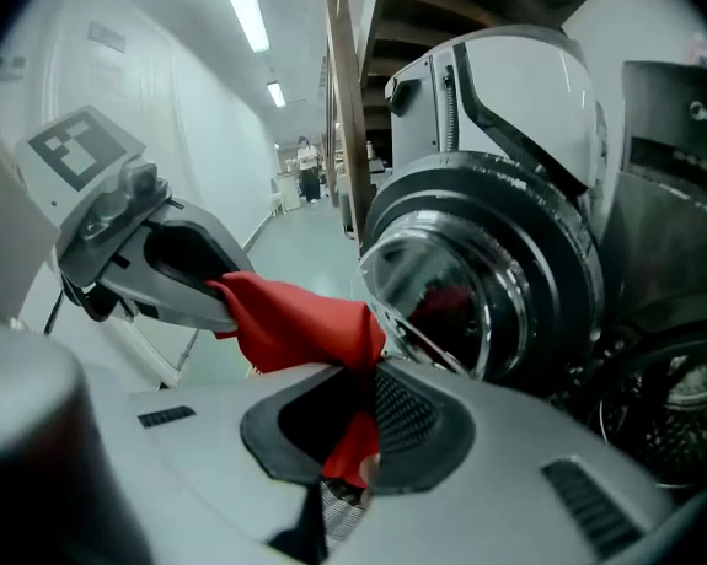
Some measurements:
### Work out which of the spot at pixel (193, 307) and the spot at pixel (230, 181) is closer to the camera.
The spot at pixel (193, 307) is the nearer one.

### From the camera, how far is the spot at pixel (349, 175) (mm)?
Its depth is about 1181mm.

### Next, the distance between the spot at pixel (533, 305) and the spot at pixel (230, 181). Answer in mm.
About 2537mm apart.

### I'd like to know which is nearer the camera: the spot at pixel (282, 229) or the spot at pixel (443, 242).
The spot at pixel (443, 242) is nearer.

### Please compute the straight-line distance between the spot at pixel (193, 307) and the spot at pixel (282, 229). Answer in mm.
Around 2781mm.

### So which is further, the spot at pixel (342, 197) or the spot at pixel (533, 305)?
Looks like the spot at pixel (342, 197).

